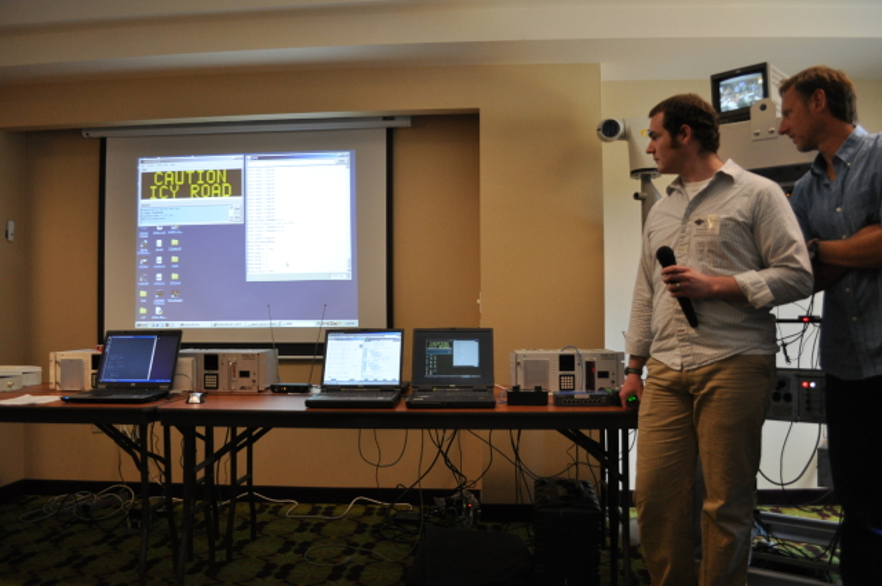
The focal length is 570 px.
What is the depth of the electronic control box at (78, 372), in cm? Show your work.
Opposite edges: (48, 369), (98, 369)
Actual size ≈ 26.7 cm
Size in pixels = 98 - 48 = 50 px
Depth = focal length · actual size / size in pixels = 570 · 26.7 / 50 = 304.4 cm
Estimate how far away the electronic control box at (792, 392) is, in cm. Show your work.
Opposite edges: (766, 413), (825, 413)
Actual size ≈ 26.2 cm
Size in pixels = 825 - 766 = 59 px
Depth = focal length · actual size / size in pixels = 570 · 26.2 / 59 = 253.1 cm
